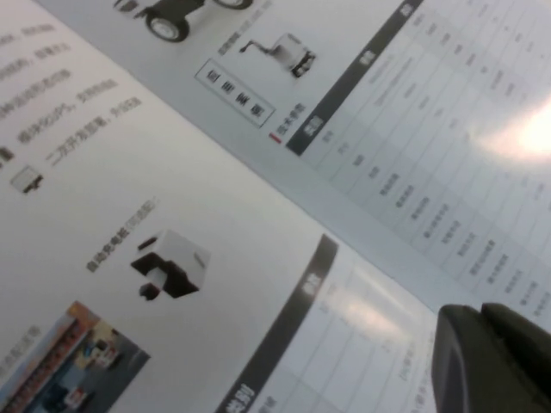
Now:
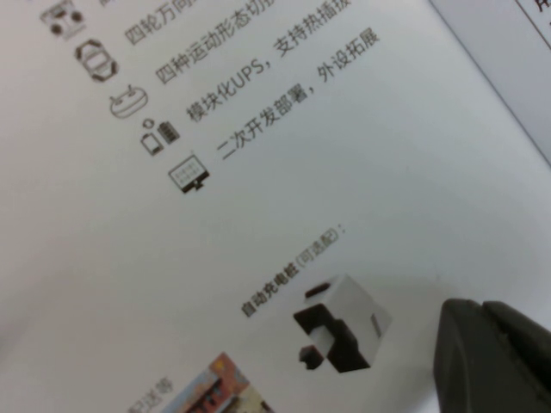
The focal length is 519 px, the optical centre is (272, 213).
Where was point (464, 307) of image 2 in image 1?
on the gripper
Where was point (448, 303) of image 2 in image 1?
on the gripper
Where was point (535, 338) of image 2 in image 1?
on the gripper
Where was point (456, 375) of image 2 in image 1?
on the gripper
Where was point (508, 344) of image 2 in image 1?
on the gripper
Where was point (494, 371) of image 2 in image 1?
on the gripper
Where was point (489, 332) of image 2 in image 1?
on the gripper
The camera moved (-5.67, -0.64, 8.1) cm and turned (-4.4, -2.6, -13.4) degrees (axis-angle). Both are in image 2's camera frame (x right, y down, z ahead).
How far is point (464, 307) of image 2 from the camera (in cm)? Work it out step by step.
In image 1: it moves with the camera, so can't triangulate
Estimated depth ≈ 10.9 cm
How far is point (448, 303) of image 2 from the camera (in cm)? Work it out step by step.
In image 1: it moves with the camera, so can't triangulate
Estimated depth ≈ 11.3 cm
